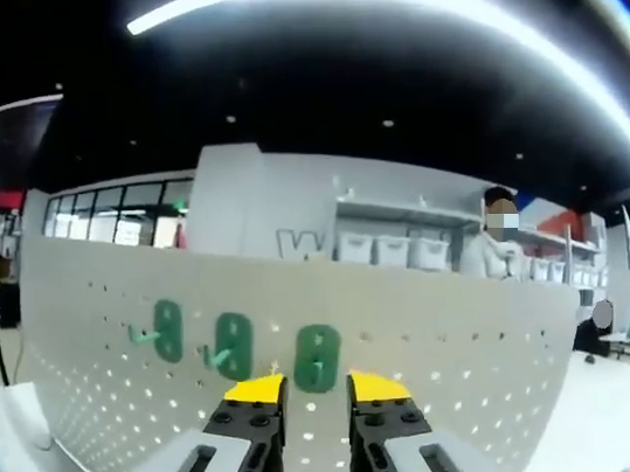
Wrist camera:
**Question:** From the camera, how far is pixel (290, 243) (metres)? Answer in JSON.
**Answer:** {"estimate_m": 2.72}

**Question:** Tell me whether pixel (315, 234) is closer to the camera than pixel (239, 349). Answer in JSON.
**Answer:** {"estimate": false}

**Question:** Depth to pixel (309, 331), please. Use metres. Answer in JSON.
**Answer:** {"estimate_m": 0.14}

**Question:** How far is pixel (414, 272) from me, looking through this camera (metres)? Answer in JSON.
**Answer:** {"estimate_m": 0.14}

